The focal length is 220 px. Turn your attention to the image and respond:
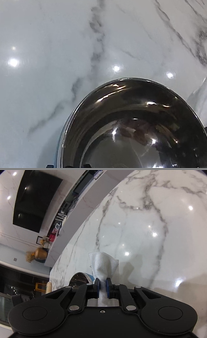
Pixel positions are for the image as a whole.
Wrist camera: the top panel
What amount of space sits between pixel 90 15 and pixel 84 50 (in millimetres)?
65

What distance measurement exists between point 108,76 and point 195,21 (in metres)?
0.28

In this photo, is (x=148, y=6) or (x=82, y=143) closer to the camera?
(x=82, y=143)

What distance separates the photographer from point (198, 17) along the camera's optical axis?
444 mm

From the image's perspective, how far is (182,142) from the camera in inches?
7.33

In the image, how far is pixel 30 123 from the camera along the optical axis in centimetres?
18.6

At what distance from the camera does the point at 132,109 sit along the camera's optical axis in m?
0.18

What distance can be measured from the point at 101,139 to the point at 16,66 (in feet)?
0.36

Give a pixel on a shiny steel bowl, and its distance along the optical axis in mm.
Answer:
[139, 145], 190 mm

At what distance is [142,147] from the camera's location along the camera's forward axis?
0.19 meters

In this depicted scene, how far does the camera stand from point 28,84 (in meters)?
0.20

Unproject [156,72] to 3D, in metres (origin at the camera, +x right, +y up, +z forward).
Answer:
(0.070, 0.016, 0.287)

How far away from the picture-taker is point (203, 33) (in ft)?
1.36

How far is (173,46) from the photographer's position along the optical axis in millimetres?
336

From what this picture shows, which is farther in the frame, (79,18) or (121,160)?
(79,18)

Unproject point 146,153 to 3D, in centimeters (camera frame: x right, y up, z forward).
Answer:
(4.0, -6.1, 19.0)

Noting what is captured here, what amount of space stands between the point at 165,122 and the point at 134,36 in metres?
0.15

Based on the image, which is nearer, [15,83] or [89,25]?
[15,83]
